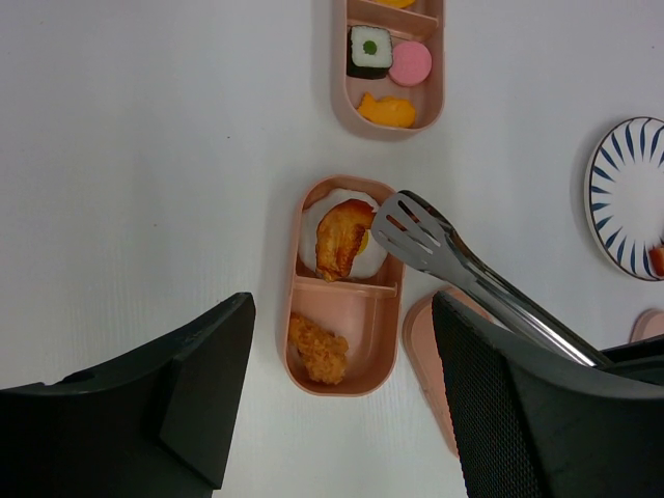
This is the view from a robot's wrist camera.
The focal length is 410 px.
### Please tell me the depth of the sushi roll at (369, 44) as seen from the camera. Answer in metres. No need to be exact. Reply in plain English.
From the lens, the sushi roll at (369, 44) is about 0.37 metres away.

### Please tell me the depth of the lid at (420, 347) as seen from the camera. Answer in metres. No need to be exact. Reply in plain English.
From the lens, the lid at (420, 347) is about 0.41 metres away.

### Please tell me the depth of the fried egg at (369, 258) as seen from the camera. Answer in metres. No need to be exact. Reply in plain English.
From the lens, the fried egg at (369, 258) is about 0.39 metres away.

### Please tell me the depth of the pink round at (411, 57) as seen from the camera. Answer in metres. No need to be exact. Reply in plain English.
From the lens, the pink round at (411, 57) is about 0.39 metres away.

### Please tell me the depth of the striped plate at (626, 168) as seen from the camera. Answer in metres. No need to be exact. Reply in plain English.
From the lens, the striped plate at (626, 168) is about 0.49 metres away.

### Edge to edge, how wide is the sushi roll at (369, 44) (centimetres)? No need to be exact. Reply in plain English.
Width-wise, the sushi roll at (369, 44) comes in at 4 centimetres.

